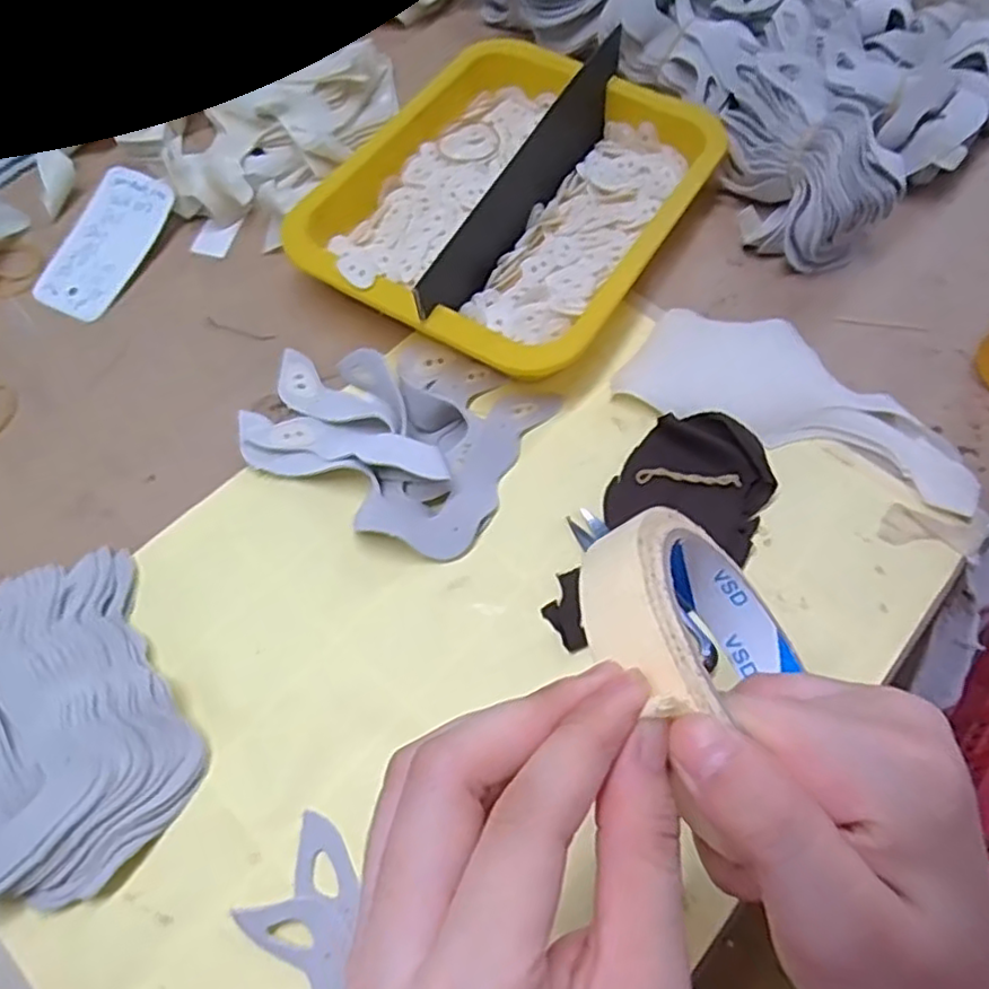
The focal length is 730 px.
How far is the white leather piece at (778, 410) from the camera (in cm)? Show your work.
Edges: (623, 366), (981, 490)
Physical size ~ 21.9 cm
Size in the image = sqrt((981 - 623)**2 + (490 - 366)**2) = 379 px
Depth = focal length * physical size / size in the image = 730 * 21.9 / 379 = 42.2 cm
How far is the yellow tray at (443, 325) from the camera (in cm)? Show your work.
Edges: (615, 77), (428, 337)
Physical size ~ 20.5 cm
Size in the image = sqrt((615 - 428)**2 + (337 - 77)**2) = 320 px
Depth = focal length * physical size / size in the image = 730 * 20.5 / 320 = 46.8 cm
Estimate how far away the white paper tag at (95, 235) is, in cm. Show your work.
Edges: (152, 177), (62, 314)
Physical size ~ 10.4 cm
Size in the image = sqrt((152 - 62)**2 + (314 - 177)**2) = 164 px
Depth = focal length * physical size / size in the image = 730 * 10.4 / 164 = 46.3 cm
